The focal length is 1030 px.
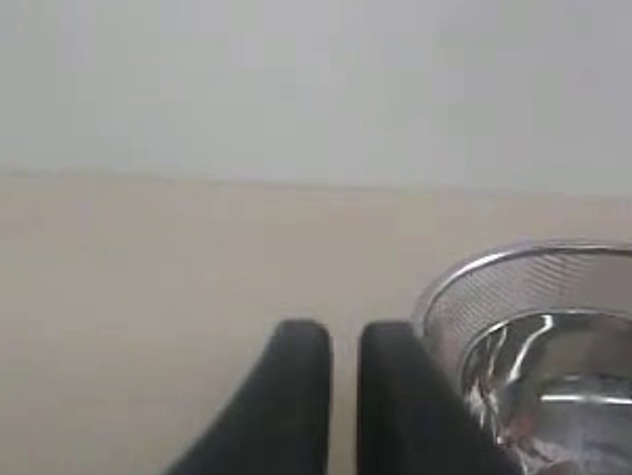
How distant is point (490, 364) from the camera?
414mm

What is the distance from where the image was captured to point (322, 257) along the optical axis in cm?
61.1

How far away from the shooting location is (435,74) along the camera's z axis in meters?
0.66

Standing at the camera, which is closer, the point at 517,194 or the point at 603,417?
the point at 603,417

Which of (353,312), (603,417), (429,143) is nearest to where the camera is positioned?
(603,417)

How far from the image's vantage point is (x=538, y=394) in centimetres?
41.6

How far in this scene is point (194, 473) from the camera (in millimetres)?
88

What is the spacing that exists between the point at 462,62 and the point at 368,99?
6.6 cm

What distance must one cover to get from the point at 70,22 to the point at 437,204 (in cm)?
26.3

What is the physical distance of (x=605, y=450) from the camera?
406 mm

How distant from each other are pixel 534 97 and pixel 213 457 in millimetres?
612

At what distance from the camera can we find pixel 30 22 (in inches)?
24.30

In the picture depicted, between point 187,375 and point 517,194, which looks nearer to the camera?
point 187,375

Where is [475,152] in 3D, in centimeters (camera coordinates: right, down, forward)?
(10.8, -5.7, 69.1)

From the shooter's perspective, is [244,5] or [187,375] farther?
[244,5]

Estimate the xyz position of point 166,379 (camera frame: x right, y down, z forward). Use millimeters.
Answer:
(-69, 65, 491)

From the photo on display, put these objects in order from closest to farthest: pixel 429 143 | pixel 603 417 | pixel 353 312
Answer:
pixel 603 417 → pixel 353 312 → pixel 429 143

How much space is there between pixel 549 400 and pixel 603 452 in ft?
0.09

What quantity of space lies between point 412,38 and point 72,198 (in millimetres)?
236

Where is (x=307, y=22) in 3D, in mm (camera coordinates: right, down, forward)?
(-5, -133, 633)

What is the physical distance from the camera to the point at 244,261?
0.60m

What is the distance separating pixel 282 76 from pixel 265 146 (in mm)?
50

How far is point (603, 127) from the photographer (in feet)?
2.26
